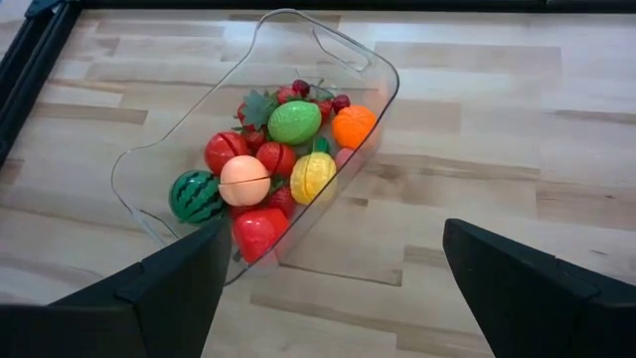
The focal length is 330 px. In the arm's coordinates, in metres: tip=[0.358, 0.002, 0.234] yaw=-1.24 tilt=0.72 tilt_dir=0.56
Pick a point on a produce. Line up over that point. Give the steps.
Produce: at (294, 119)
Spot straight below the gripper: (373, 271)
Offset right in the picture ≈ -0.074 m
Offset up in the picture ≈ 0.157 m
Picture right, in the arm's axes = (cos(yaw), sin(yaw)) = (cos(-1.24), sin(-1.24)) = (0.325, -0.946)
Picture up, in the arm's axes = (-sin(yaw), cos(yaw)) = (0.946, 0.325)
Move = offset right × picture right + offset up × picture up = -0.074 × (0.325, -0.946) + 0.157 × (0.946, 0.325) = (0.124, 0.121) m
Goal = tip + move = (0.358, 0.002) + (0.124, 0.121) = (0.482, 0.123) m
Distance to move = √(0.124² + 0.121²) = 0.173 m
Already lined up (within 0.02 m)? 0.173 ≥ 0.02, so no
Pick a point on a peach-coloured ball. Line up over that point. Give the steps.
Peach-coloured ball: at (243, 187)
Spot straight below the gripper: (373, 271)
Offset right in the picture ≈ -0.118 m
Offset up in the picture ≈ 0.075 m
Picture right, in the arm's axes = (cos(yaw), sin(yaw)) = (cos(-1.24), sin(-1.24)) = (0.325, -0.946)
Picture up, in the arm's axes = (-sin(yaw), cos(yaw)) = (0.946, 0.325)
Move = offset right × picture right + offset up × picture up = -0.118 × (0.325, -0.946) + 0.075 × (0.946, 0.325) = (0.033, 0.136) m
Goal = tip + move = (0.358, 0.002) + (0.033, 0.136) = (0.391, 0.138) m
Distance to move = √(0.033² + 0.136²) = 0.140 m
Already lined up (within 0.02 m)? 0.140 ≥ 0.02, so no
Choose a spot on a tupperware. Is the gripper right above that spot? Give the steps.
Tupperware: at (296, 49)
Spot straight below the gripper: (373, 271)
Offset right in the picture ≈ -0.089 m
Offset up in the picture ≈ 0.298 m
Picture right, in the arm's axes = (cos(yaw), sin(yaw)) = (cos(-1.24), sin(-1.24)) = (0.325, -0.946)
Picture up, in the arm's axes = (-sin(yaw), cos(yaw)) = (0.946, 0.325)
Move = offset right × picture right + offset up × picture up = -0.089 × (0.325, -0.946) + 0.298 × (0.946, 0.325) = (0.253, 0.181) m
Goal = tip + move = (0.358, 0.002) + (0.253, 0.181) = (0.611, 0.183) m
Distance to move = √(0.253² + 0.181²) = 0.311 m
Lined up (within 0.02 m)? 0.311 ≥ 0.02, so no
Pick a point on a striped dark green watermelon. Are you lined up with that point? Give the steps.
Striped dark green watermelon: at (197, 205)
Spot straight below the gripper: (373, 271)
Offset right in the picture ≈ -0.176 m
Offset up in the picture ≈ 0.065 m
Picture right, in the arm's axes = (cos(yaw), sin(yaw)) = (cos(-1.24), sin(-1.24)) = (0.325, -0.946)
Picture up, in the arm's axes = (-sin(yaw), cos(yaw)) = (0.946, 0.325)
Move = offset right × picture right + offset up × picture up = -0.176 × (0.325, -0.946) + 0.065 × (0.946, 0.325) = (0.004, 0.188) m
Goal = tip + move = (0.358, 0.002) + (0.004, 0.188) = (0.362, 0.190) m
Distance to move = √(0.004² + 0.188²) = 0.188 m
Lined up (within 0.02 m)? 0.188 ≥ 0.02, so no
